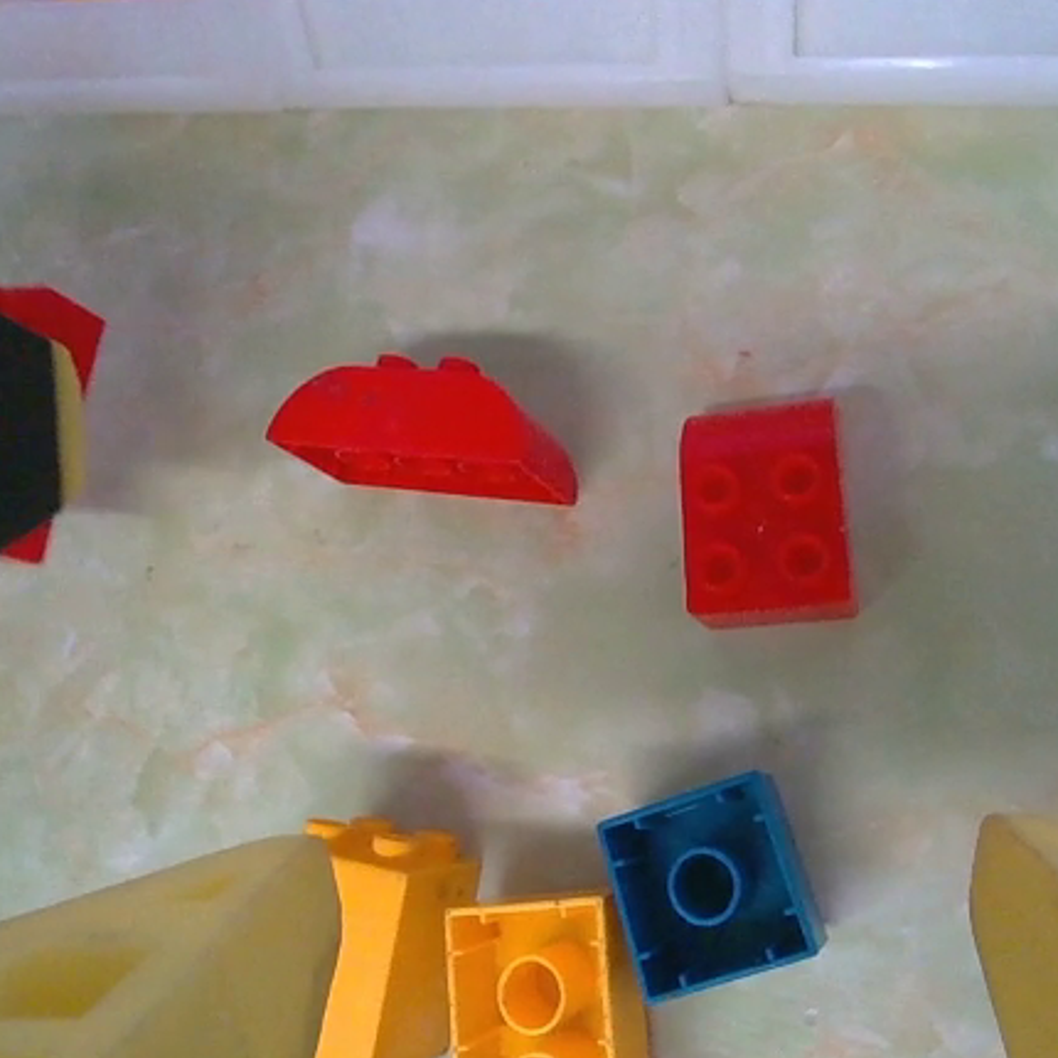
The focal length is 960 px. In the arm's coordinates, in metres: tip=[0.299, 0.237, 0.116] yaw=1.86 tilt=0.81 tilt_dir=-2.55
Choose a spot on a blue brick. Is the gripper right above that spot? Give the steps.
Blue brick: pixel (717, 906)
Spot straight below the gripper: (799, 848)
Error right in the picture: about -0.016 m
Error up in the picture: about -0.009 m
Picture right, in the arm's axes = (cos(yaw), sin(yaw)) = (cos(1.86), sin(1.86)) = (-0.285, 0.958)
Picture up, in the arm's axes = (-sin(yaw), cos(yaw)) = (-0.958, -0.285)
Move = error right * picture right + error up * picture up = -0.016 * (-0.285, 0.958) + (-0.009) * (-0.958, -0.285) = (0.013, -0.013) m
Goal = tip + move = (0.299, 0.237) + (0.013, -0.013) = (0.312, 0.224) m
Length of the move = sqrt(0.013^2 + (-0.013)^2) = 0.018 m
Lined up (within 0.02 m)? 0.018 < 0.02, so yes
